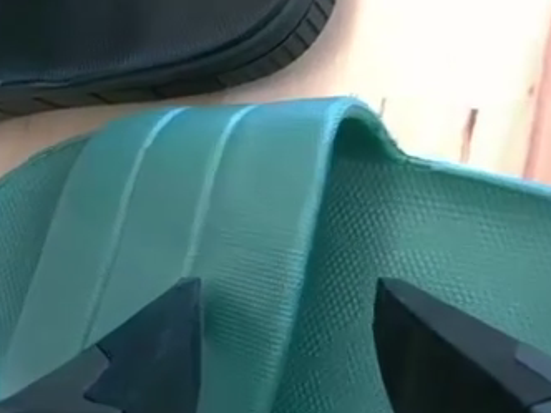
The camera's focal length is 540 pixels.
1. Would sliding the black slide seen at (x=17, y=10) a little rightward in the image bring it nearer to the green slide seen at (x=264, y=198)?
yes
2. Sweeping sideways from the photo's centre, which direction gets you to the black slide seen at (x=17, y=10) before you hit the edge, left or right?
left
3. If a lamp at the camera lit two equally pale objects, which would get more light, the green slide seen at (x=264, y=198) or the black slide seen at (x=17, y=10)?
the green slide
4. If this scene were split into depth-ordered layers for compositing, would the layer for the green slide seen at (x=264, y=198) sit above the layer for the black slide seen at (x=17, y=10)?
yes
